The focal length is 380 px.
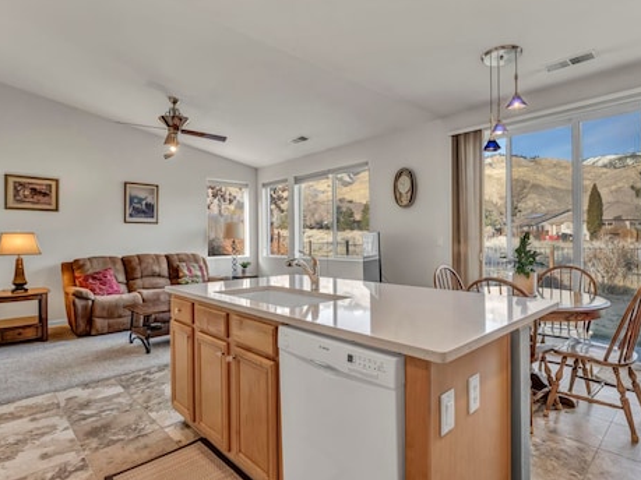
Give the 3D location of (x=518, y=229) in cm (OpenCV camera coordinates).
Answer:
(212, -11, 393)

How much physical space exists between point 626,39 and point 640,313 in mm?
2023

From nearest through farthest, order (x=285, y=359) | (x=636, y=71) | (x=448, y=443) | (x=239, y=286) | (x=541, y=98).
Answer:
1. (x=448, y=443)
2. (x=285, y=359)
3. (x=239, y=286)
4. (x=636, y=71)
5. (x=541, y=98)

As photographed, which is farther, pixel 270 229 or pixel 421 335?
pixel 270 229

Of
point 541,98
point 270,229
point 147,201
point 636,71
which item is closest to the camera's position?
point 636,71

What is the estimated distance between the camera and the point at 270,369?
164 cm

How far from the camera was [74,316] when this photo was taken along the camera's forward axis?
4.94 meters

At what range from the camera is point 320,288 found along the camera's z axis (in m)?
2.29

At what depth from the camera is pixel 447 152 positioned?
440cm

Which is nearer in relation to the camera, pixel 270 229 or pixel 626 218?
pixel 626 218

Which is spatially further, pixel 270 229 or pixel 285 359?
pixel 270 229

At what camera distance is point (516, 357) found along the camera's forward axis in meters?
1.47

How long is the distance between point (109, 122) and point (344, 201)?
3.79 metres

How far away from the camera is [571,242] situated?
3529mm

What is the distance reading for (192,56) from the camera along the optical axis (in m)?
3.84

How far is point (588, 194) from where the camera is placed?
3.44m

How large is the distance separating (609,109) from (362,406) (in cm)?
365

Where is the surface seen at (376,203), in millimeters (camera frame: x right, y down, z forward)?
(791, -513, 5258)

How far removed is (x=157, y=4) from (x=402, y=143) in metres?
3.04

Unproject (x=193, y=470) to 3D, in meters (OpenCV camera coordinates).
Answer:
(-0.67, 1.22, 2.05)

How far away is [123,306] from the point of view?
16.7ft

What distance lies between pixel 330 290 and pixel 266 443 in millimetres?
826

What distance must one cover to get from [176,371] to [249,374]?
38.8 inches
